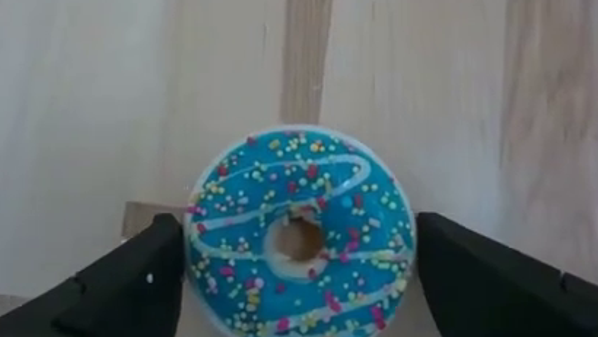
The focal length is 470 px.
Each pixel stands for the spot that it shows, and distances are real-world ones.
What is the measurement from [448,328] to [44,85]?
106 mm

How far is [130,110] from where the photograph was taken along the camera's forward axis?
111 mm

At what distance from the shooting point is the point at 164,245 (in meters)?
0.087

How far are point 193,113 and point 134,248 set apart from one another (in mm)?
39

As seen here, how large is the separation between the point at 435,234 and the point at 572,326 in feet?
0.120

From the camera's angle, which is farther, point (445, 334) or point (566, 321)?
point (445, 334)

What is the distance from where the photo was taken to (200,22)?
0.114 m

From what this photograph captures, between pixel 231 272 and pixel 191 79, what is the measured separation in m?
0.048

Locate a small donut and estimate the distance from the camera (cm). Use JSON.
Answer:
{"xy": [298, 241], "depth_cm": 9.8}

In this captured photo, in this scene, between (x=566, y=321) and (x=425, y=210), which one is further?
(x=425, y=210)

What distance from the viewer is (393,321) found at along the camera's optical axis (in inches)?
4.24

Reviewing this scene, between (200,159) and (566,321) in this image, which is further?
(200,159)

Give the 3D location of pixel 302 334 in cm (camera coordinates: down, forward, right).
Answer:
(3.1, 9.0, 0.0)

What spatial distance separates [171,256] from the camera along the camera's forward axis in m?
0.091

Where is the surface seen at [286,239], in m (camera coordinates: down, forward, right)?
(0.015, 0.098, -0.003)

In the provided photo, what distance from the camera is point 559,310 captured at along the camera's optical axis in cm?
6.8

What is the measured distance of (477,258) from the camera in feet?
0.280

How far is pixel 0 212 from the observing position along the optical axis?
0.349 feet
